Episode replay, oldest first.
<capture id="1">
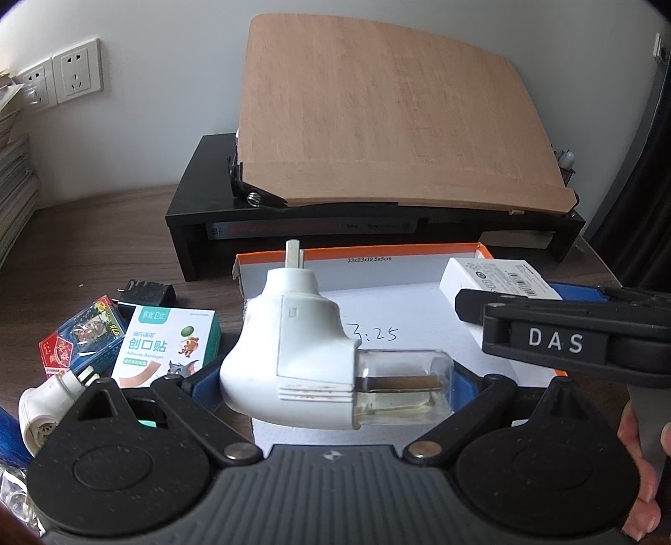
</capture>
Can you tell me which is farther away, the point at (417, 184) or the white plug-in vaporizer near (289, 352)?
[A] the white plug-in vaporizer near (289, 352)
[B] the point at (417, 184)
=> [B] the point at (417, 184)
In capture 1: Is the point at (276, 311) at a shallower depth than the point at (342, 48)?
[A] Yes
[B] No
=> [A] Yes
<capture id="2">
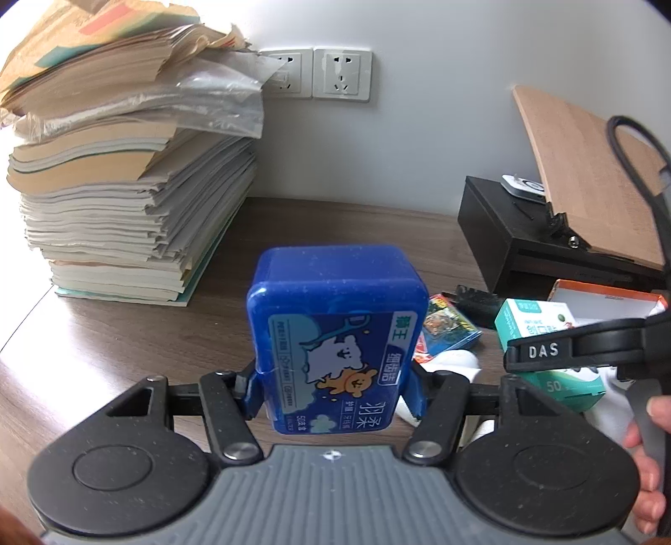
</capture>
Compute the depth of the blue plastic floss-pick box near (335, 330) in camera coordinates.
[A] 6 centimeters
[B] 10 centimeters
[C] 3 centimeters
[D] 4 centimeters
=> [B] 10 centimeters
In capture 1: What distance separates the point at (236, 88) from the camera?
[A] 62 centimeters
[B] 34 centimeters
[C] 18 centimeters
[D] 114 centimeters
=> [B] 34 centimeters
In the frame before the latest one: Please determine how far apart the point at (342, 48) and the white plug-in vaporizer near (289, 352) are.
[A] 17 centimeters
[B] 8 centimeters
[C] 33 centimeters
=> [C] 33 centimeters
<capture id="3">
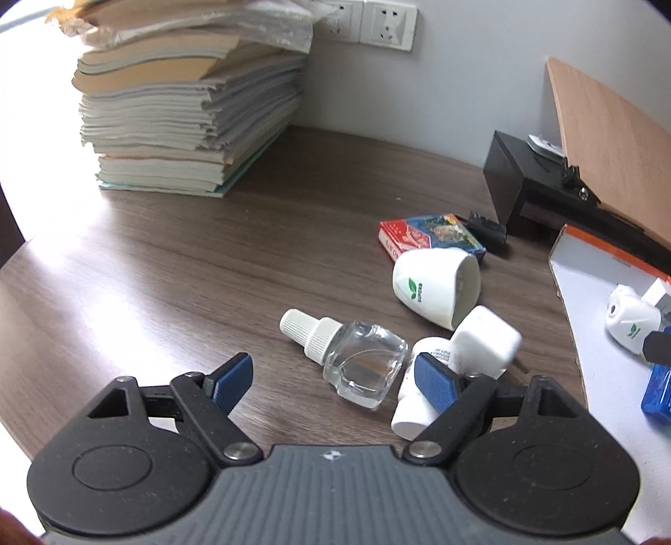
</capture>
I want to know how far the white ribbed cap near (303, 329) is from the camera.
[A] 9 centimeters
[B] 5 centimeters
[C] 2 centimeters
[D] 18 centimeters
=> [D] 18 centimeters
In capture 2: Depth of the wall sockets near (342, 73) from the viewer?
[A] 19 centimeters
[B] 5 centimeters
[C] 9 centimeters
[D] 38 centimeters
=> [D] 38 centimeters
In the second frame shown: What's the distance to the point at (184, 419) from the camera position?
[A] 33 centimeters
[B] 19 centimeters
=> [B] 19 centimeters
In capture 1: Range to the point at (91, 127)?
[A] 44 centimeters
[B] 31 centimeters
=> [B] 31 centimeters
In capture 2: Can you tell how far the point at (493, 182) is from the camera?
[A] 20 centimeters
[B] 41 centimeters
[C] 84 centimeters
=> [B] 41 centimeters
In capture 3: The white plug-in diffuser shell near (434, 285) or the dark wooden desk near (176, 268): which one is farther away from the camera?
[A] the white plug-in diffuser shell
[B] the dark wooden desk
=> [B] the dark wooden desk
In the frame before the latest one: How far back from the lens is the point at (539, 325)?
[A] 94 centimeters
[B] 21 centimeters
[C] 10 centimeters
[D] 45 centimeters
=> [B] 21 centimeters
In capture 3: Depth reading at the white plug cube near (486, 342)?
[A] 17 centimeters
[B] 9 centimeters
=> [A] 17 centimeters
